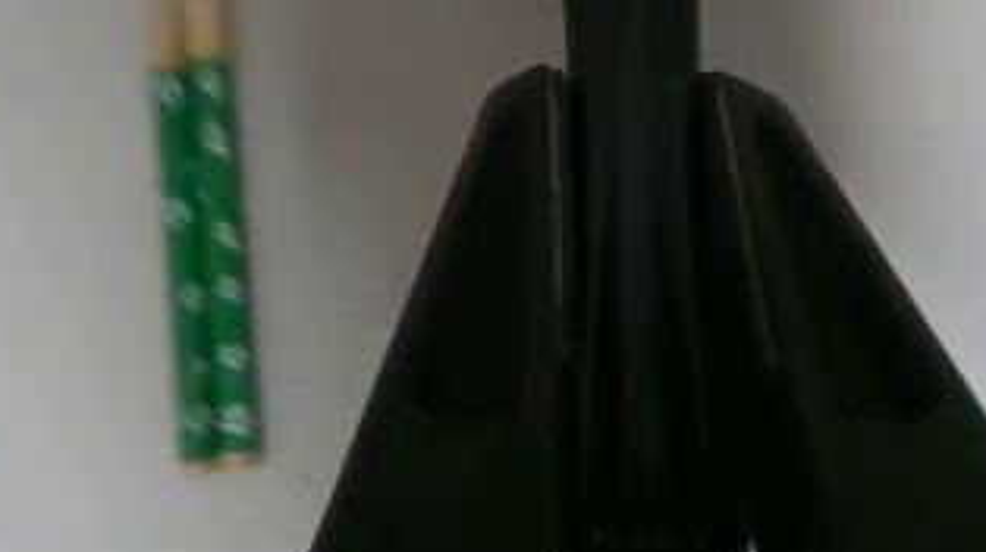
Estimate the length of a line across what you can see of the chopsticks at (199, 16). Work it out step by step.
Physical size ≈ 1.6 cm
Edges: (153, 20), (232, 14)
Apparent size = √((232 − 153)² + (20 − 14)²) = 79 px
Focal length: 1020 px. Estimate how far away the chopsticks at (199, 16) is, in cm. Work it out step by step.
Distance = focal length × physical size ÷ apparent size = 1020 × 1.6 ÷ 79 = 20.7 cm
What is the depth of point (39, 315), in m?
0.21
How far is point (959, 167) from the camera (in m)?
0.20
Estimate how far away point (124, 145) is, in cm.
21.3
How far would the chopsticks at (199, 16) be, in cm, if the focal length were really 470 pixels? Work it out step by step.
Distance = focal length × physical size ÷ apparent size = 470 × 1.6 ÷ 79 = 9.5 cm
